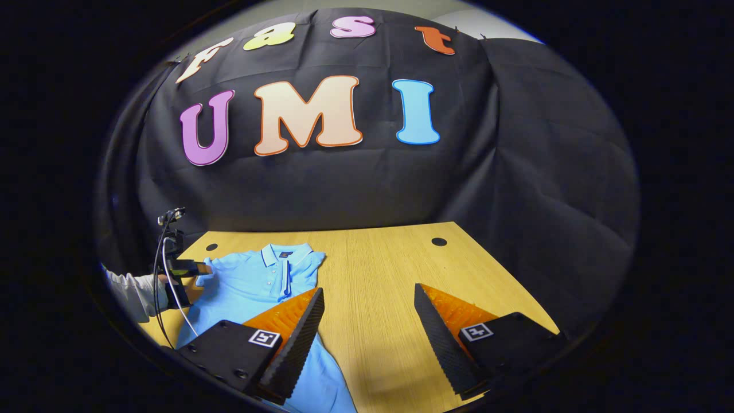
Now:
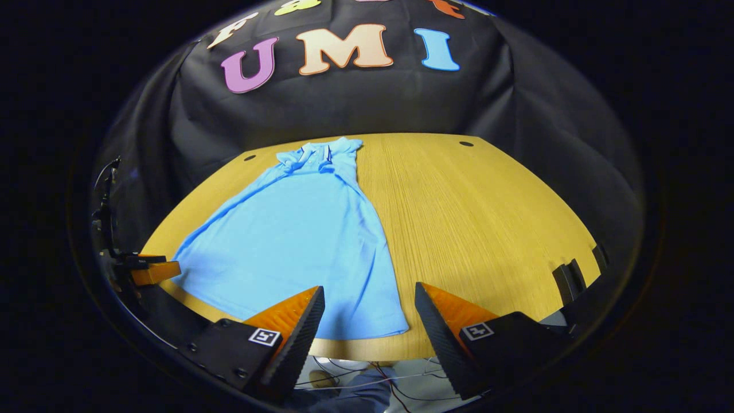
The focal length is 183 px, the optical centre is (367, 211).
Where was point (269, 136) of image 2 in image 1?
[230, 222]
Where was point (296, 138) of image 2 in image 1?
[258, 229]
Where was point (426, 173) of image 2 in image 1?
[390, 314]
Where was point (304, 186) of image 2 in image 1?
hidden
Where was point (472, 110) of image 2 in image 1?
[447, 194]
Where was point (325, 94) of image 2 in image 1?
[285, 184]
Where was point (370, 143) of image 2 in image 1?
[332, 252]
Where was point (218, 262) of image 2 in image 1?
out of view
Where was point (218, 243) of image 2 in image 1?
hidden
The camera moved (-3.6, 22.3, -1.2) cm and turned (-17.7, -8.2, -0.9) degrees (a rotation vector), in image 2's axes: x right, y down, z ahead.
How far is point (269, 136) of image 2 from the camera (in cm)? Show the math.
Match in image 1: (230, 222)
Lens distortion: too large to triangulate
Depth ~ 65.9 cm
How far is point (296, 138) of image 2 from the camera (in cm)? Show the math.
Match in image 1: (258, 229)
Lens distortion: too large to triangulate
Depth ~ 68.4 cm
